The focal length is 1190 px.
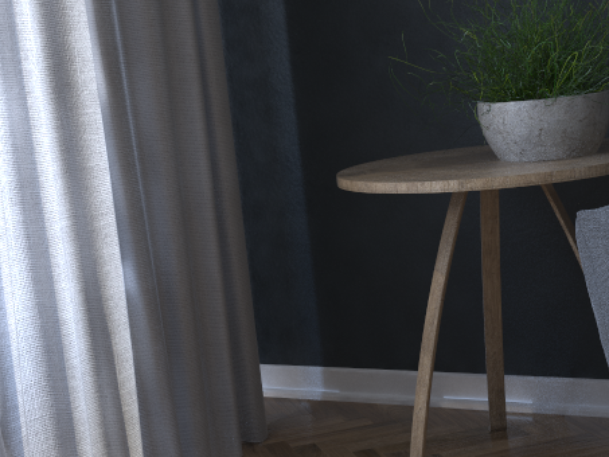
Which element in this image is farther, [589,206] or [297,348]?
[297,348]

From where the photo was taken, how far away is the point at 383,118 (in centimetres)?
272

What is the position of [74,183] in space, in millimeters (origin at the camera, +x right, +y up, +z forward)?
(-416, 81, 2147)

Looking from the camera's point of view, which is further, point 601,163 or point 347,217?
point 347,217

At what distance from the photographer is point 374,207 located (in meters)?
2.77

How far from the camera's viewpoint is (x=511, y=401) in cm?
268

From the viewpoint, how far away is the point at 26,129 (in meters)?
2.01

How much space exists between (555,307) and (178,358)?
32.7 inches

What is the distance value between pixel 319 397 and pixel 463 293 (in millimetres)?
470

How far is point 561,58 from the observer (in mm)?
2074

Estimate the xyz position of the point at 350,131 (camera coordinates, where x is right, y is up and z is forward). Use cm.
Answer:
(11, 23, 277)

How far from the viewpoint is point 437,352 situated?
276cm

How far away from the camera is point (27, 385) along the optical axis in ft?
6.75

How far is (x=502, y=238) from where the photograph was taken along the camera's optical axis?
8.64 feet

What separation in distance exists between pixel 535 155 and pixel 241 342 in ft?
2.74

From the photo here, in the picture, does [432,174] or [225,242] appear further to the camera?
[225,242]

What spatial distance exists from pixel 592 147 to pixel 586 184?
45 cm

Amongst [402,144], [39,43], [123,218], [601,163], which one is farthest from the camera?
[402,144]

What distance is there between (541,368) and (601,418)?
168mm

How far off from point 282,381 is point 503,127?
3.72ft

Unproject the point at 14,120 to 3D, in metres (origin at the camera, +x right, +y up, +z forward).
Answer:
(-0.49, 0.18, 2.01)

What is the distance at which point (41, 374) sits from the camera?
2.08m

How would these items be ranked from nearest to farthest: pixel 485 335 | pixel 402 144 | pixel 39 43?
pixel 39 43 < pixel 485 335 < pixel 402 144
